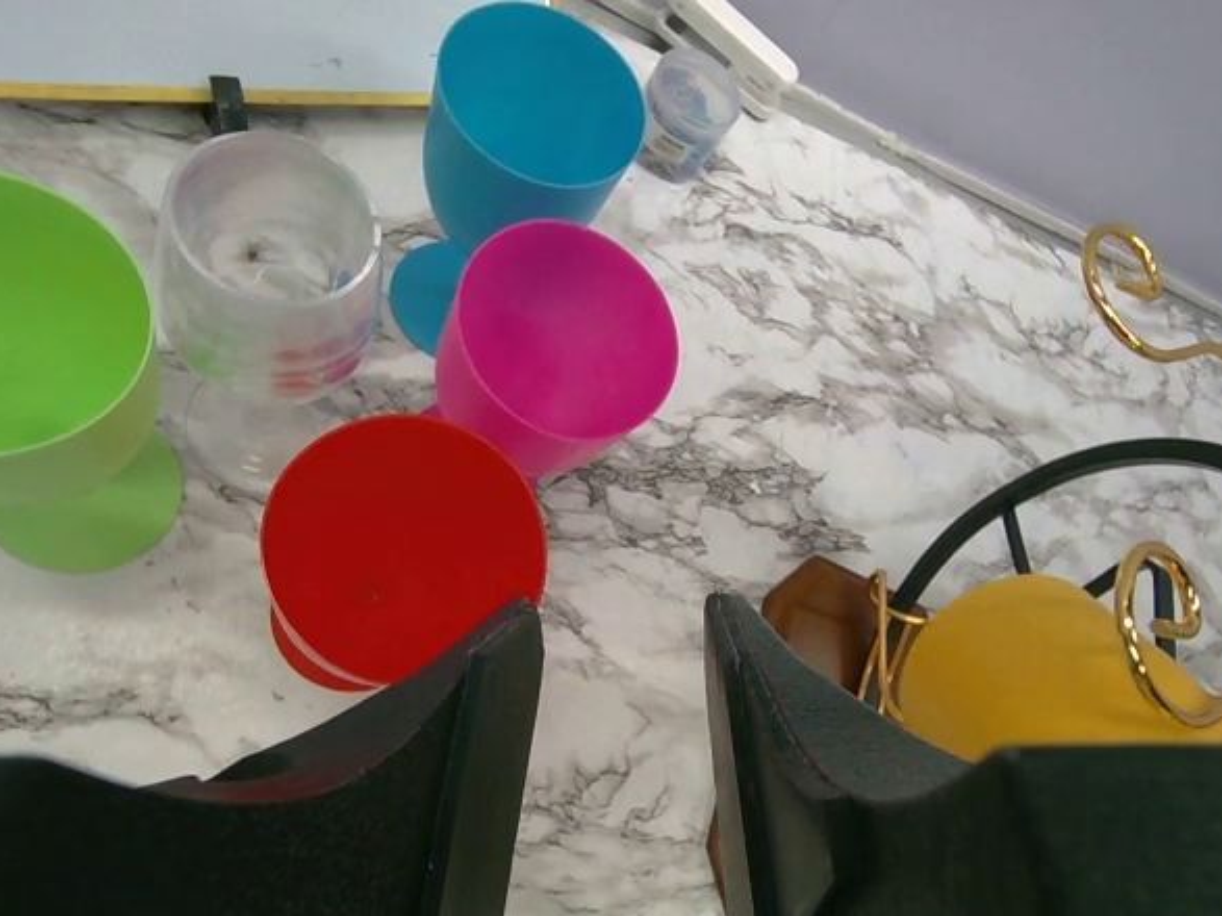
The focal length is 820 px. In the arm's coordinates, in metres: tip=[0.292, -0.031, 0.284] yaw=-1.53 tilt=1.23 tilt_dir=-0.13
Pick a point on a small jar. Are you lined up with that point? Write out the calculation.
Small jar: pixel (692, 94)
Spot straight below the gripper: (395, 716)
Error right in the picture ≈ 0.135 m
Error up in the picture ≈ 0.373 m
Picture right, in the arm's axes = (cos(yaw), sin(yaw)) = (cos(-1.53), sin(-1.53)) = (0.041, -0.999)
Picture up, in the arm's axes = (-sin(yaw), cos(yaw)) = (0.999, 0.041)
Move = error right × picture right + error up × picture up = 0.135 × (0.041, -0.999) + 0.373 × (0.999, 0.041) = (0.378, -0.120) m
Target = tip + move = (0.292, -0.031) + (0.378, -0.120) = (0.670, -0.151) m
Distance to move = √(0.378² + (-0.120)²) = 0.397 m
Lined up (within 0.02 m)? 0.397 ≥ 0.02, so no
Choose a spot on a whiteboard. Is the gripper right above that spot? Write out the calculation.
Whiteboard: pixel (55, 51)
Spot straight below the gripper: (395, 716)
Error right in the picture ≈ -0.176 m
Error up in the picture ≈ 0.277 m
Picture right, in the arm's axes = (cos(yaw), sin(yaw)) = (cos(-1.53), sin(-1.53)) = (0.041, -0.999)
Picture up, in the arm's axes = (-sin(yaw), cos(yaw)) = (0.999, 0.041)
Move = error right × picture right + error up × picture up = -0.176 × (0.041, -0.999) + 0.277 × (0.999, 0.041) = (0.270, 0.187) m
Target = tip + move = (0.292, -0.031) + (0.270, 0.187) = (0.562, 0.156) m
Distance to move = √(0.270² + 0.187²) = 0.328 m
Lined up (within 0.02 m)? 0.328 ≥ 0.02, so no
